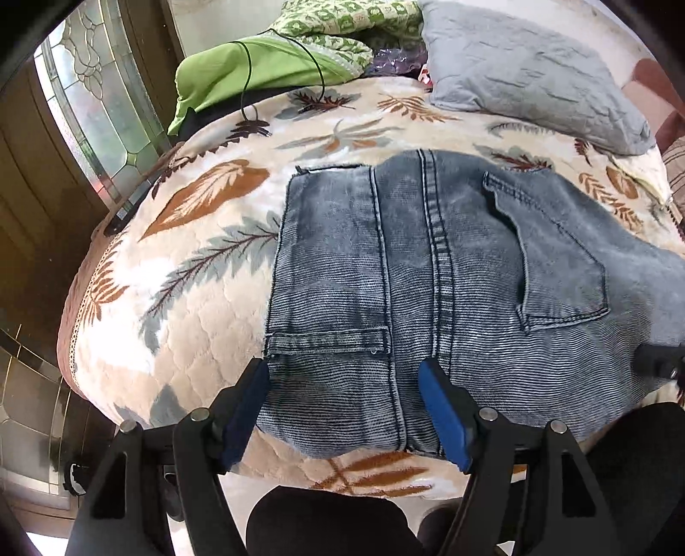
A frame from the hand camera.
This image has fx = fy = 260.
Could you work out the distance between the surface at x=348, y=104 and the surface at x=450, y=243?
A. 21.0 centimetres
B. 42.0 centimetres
B
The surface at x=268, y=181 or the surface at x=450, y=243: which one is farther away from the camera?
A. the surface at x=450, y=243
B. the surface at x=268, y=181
B
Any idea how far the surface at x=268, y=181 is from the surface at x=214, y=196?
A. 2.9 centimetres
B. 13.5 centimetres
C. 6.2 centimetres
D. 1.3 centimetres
C
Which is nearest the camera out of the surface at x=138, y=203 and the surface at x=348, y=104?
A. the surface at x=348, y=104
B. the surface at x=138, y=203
B
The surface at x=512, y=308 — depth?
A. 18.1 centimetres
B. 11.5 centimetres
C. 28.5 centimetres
B
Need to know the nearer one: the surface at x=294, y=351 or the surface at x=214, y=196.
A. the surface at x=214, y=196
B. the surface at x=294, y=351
B
